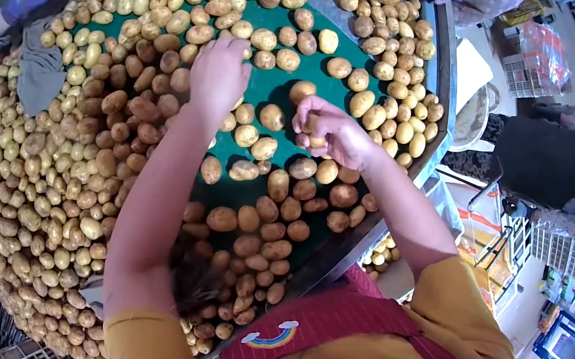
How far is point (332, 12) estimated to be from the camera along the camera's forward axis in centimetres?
44.4

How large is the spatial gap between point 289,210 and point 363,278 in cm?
26.4

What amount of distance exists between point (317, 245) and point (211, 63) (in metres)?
0.388

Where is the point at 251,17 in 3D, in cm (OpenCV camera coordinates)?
(-6.1, -31.3, 41.3)

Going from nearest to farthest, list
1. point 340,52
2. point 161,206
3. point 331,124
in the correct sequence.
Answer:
point 161,206 < point 331,124 < point 340,52

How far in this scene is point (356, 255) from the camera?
1.439ft

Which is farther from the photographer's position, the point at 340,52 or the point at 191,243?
the point at 340,52

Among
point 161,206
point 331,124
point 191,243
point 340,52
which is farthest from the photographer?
point 340,52

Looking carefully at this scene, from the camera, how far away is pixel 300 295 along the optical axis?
0.436 metres

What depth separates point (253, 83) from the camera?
438 mm

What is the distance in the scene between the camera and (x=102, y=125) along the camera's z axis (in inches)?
14.15

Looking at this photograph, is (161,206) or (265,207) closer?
(161,206)

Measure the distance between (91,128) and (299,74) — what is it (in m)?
0.405

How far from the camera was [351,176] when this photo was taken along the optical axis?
0.448 m

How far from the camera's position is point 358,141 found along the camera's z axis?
0.336m

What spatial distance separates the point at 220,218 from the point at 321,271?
236 mm

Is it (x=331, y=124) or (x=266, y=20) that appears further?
(x=266, y=20)

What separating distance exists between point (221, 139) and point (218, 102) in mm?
143

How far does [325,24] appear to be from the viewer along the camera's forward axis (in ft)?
1.441

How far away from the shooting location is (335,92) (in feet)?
1.517

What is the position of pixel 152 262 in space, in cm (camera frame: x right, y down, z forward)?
(-15.4, 9.9, 25.2)

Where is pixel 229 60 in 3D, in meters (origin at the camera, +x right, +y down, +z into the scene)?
(-0.073, -0.156, 0.299)

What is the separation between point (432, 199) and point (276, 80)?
578 millimetres
